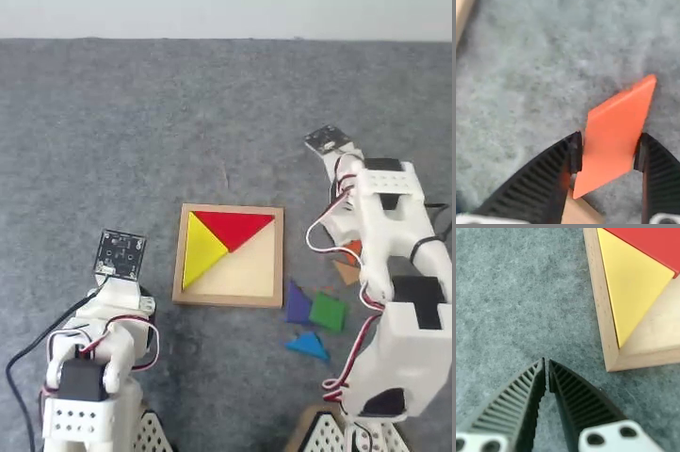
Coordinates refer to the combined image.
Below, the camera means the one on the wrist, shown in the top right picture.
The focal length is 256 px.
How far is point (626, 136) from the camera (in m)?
0.12
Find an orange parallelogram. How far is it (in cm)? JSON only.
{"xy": [621, 113], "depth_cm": 11.0}
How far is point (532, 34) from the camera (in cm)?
10.4
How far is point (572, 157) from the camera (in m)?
0.11
